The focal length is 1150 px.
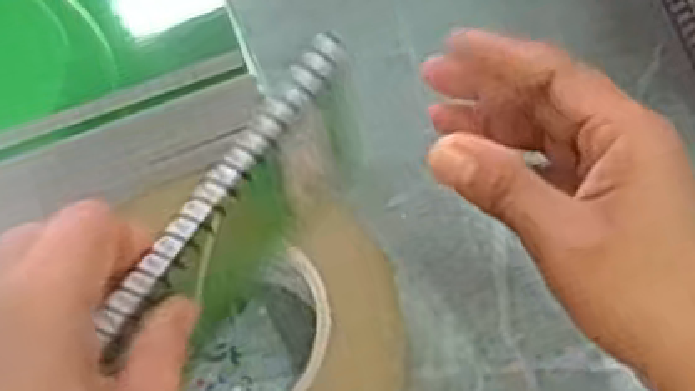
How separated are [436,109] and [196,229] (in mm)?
120

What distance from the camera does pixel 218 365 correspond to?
470 millimetres

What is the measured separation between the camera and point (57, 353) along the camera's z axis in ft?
0.89

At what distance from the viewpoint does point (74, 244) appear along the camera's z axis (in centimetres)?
28.3

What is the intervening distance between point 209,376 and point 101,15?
14.8 cm

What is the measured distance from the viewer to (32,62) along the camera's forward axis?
43.9 cm

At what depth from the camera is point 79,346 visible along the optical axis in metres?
0.28

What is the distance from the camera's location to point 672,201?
33.6 centimetres

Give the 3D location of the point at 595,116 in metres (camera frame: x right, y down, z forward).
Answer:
(0.077, -0.024, 0.350)

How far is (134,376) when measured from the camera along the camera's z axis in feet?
0.98

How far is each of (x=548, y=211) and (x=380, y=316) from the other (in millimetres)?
103

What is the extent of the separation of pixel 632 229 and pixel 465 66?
86 millimetres

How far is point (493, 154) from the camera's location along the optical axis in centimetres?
35.2

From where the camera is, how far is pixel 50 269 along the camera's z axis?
274 mm

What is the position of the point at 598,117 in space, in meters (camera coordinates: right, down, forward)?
(0.078, -0.024, 0.349)

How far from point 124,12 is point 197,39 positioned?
0.03 metres

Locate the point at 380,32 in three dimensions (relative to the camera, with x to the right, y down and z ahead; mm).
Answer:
(15, -75, 525)
